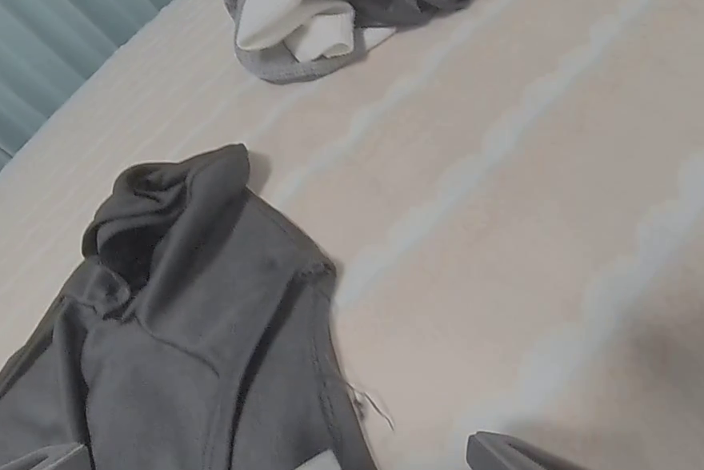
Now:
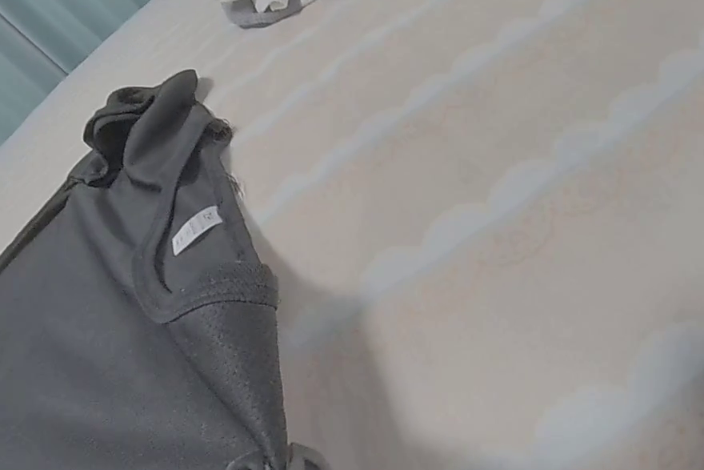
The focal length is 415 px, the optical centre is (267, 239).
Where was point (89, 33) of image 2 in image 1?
[34, 112]
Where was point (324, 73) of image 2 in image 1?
[493, 142]
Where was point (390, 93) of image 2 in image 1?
[648, 175]
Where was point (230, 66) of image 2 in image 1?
[288, 137]
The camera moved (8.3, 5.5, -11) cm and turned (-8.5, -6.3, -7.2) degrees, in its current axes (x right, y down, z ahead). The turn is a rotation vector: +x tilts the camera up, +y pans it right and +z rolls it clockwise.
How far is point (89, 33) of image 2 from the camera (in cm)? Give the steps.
Same point in image 1: (34, 112)
Lens distortion: too large to triangulate
Estimated depth ≈ 148.8 cm
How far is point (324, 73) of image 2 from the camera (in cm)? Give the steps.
Same point in image 1: (493, 142)
Lens distortion: too large to triangulate
Estimated depth ≈ 25.4 cm
